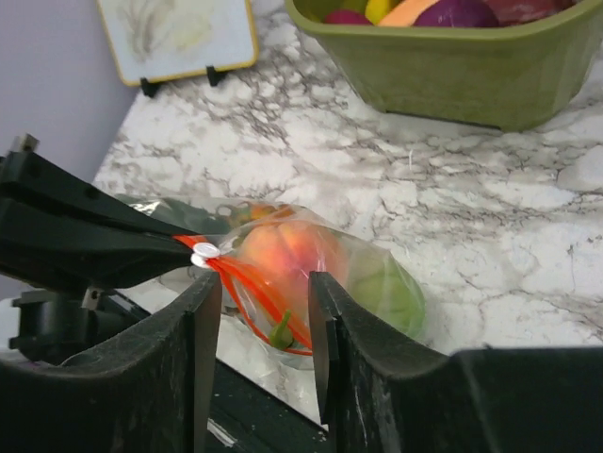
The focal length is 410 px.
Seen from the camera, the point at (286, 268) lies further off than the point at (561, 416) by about 20.0 cm.
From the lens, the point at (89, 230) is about 23.1 cm away.
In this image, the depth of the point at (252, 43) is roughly 57.4 cm.
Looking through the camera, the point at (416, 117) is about 47.6 cm away.
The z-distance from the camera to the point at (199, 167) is 60.5 cm.
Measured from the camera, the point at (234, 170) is 57.3 cm away.
